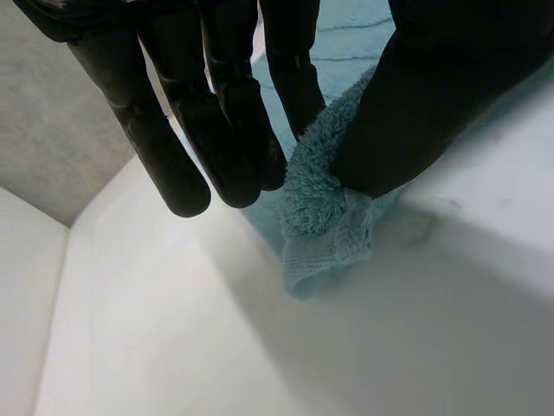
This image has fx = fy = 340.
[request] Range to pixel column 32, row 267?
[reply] 416 mm
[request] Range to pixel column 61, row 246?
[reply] 510 mm
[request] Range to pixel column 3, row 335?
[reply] 305 mm
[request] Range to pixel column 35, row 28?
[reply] 498 mm
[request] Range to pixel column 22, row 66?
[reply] 503 mm
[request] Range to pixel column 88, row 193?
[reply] 598 mm
